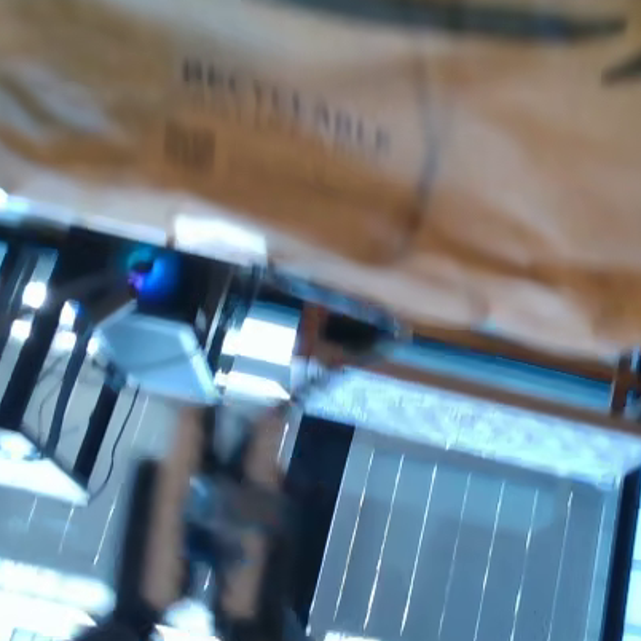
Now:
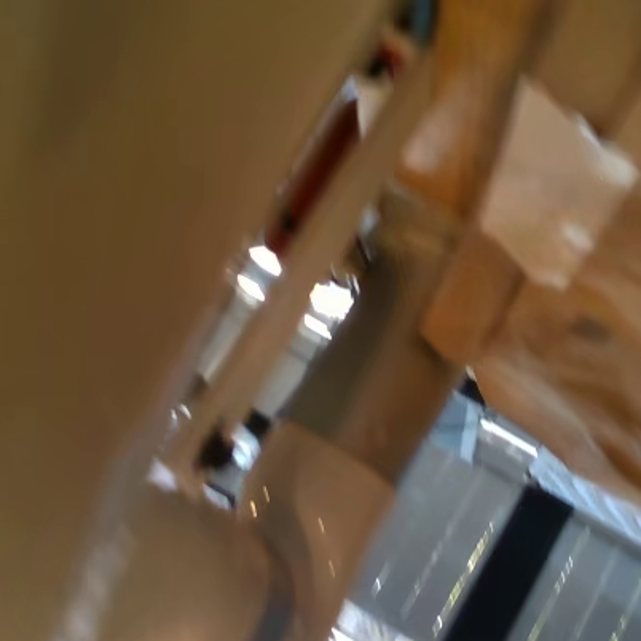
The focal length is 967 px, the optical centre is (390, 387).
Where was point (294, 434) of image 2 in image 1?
out of view
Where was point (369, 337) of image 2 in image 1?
out of view
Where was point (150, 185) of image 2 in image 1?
moved
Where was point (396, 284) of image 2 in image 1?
out of view
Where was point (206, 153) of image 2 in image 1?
moved
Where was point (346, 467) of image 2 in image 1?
out of view
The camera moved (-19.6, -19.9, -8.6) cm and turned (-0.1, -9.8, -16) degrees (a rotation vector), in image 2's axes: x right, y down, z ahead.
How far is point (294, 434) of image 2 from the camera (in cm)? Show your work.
Match in image 1: out of view, so can't triangulate
Depth ≈ 62.4 cm
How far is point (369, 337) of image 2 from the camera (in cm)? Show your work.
Match in image 1: out of view, so can't triangulate
Depth ≈ 65.6 cm
